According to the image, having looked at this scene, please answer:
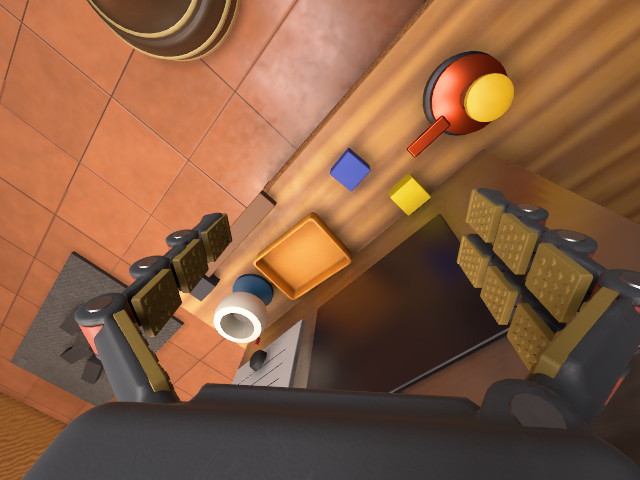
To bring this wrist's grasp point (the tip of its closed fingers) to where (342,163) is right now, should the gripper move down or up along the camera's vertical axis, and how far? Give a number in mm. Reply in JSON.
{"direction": "up", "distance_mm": 115}

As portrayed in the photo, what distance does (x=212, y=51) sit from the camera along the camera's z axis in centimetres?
116.4

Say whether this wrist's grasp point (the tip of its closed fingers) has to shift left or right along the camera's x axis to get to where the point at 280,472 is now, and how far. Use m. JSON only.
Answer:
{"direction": "left", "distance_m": 0.018}

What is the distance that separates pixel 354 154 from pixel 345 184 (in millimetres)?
50

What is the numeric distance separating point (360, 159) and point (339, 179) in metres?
0.047

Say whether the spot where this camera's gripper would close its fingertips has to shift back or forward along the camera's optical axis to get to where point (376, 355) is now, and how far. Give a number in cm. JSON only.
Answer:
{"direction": "forward", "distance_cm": 16.7}

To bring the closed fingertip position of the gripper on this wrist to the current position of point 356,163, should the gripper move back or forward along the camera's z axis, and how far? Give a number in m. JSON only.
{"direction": "forward", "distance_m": 0.299}

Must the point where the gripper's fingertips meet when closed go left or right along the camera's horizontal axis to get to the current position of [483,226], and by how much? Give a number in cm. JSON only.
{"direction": "right", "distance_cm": 6.5}

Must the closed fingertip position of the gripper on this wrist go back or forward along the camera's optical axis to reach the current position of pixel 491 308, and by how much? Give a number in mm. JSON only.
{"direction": "back", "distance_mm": 36}

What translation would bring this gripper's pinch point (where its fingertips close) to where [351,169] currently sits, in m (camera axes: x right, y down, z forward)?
(0.038, -0.106, 0.304)

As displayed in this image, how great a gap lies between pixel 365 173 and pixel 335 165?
0.167 feet

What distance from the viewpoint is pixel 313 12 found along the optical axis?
109.4 centimetres

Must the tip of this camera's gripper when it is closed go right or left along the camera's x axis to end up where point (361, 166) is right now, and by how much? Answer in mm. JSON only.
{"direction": "right", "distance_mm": 53}

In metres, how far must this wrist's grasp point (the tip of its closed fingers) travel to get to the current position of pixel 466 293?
0.193

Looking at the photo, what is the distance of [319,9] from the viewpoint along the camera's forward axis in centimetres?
108.8

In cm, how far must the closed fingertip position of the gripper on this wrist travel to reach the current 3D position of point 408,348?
19.8

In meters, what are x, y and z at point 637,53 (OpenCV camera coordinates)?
(0.431, -0.253, 0.398)

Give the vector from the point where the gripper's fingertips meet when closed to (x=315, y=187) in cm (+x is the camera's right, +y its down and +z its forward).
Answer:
(-2.1, -8.7, 35.9)

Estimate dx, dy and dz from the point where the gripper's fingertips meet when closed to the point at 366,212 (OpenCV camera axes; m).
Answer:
(0.073, -0.043, 0.373)

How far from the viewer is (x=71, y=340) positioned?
6.789ft
